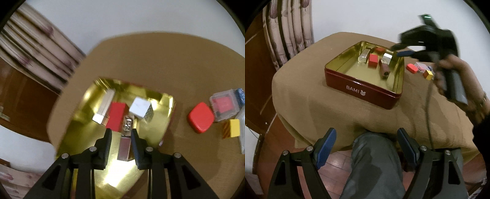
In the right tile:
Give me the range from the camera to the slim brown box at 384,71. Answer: 25.5 centimeters
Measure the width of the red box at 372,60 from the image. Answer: 3.1 centimeters
